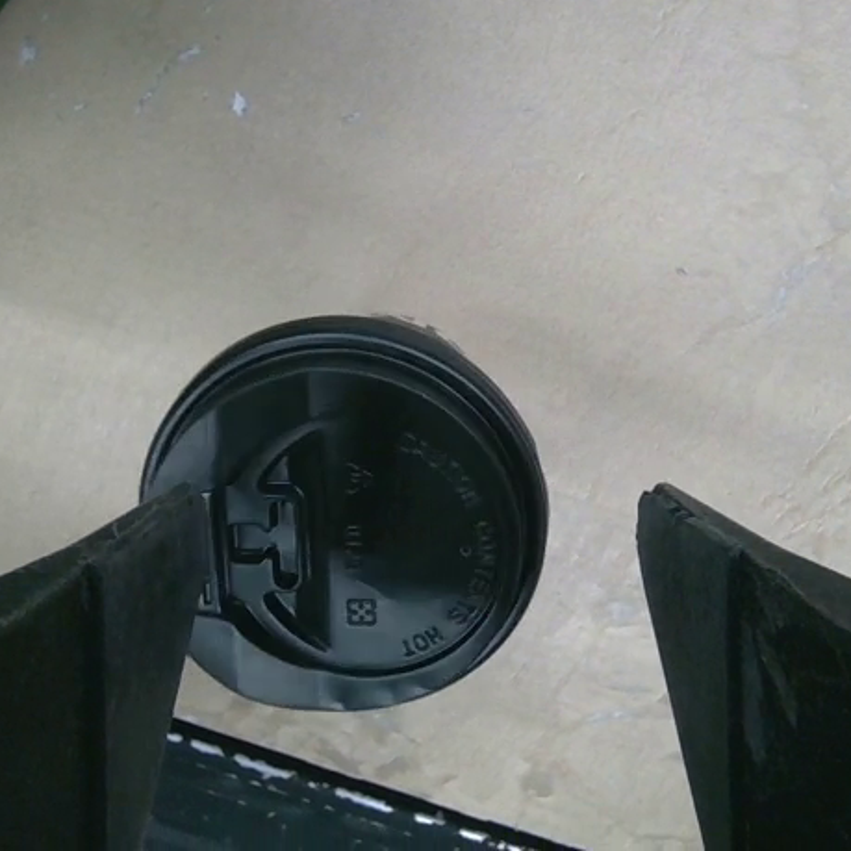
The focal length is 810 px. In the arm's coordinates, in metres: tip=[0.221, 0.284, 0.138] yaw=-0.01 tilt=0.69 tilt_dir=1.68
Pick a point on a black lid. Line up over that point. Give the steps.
Black lid: at (371, 499)
Where the gripper would land: (427, 484)
Offset right in the image ~ -0.011 m
Offset up in the image ~ -0.004 m
Image right, in the arm's axes = (cos(yaw), sin(yaw)) = (cos(-0.01), sin(-0.01)) = (1.000, -0.010)
Image up, in the arm's axes = (-sin(yaw), cos(yaw)) = (0.010, 1.000)
Move = offset right * image right + offset up * image up = -0.011 * (1.000, -0.010) + (-0.004) * (0.010, 1.000) = (-0.011, -0.004) m
Target = tip + move = (0.221, 0.284) + (-0.011, -0.004) = (0.210, 0.280) m
Distance to move = sqrt((-0.011)**2 + (-0.004)**2) = 0.012 m
Lined up before moving (within 0.02 m)? 0.012 < 0.02, so yes
